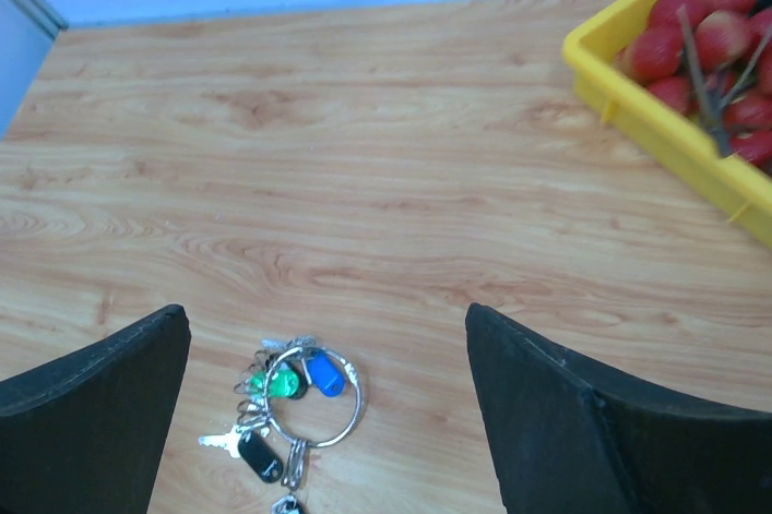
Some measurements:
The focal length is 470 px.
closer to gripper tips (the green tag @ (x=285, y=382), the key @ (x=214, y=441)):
green tag
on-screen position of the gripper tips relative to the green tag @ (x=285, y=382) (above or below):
above
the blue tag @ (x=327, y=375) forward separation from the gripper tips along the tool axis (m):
0.095
